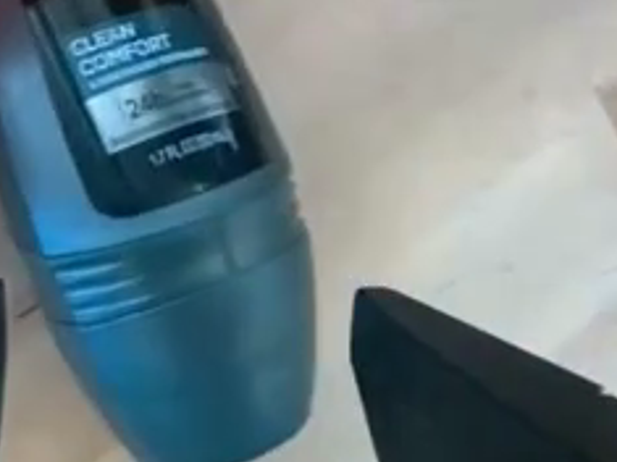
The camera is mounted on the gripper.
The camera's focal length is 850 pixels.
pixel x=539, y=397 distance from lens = 8.2cm
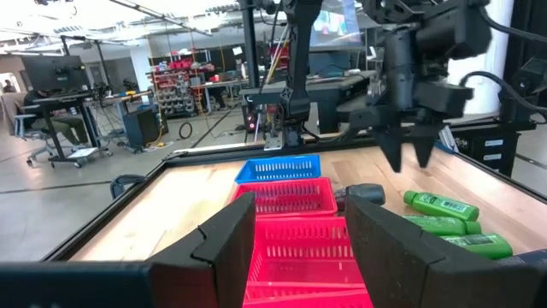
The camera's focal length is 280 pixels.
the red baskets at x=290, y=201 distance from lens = 51.4cm
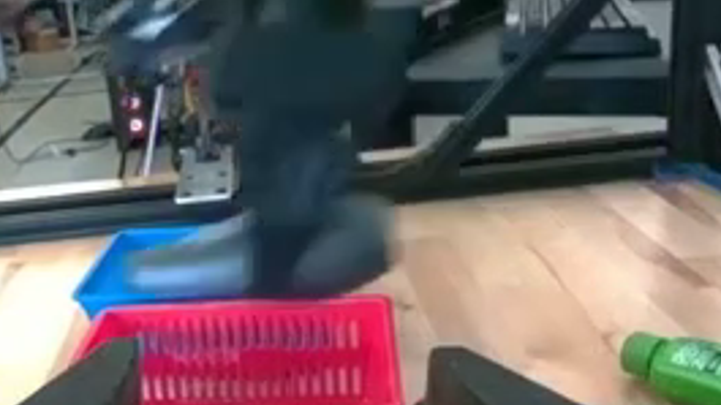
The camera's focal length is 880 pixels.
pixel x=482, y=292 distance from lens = 65.3cm
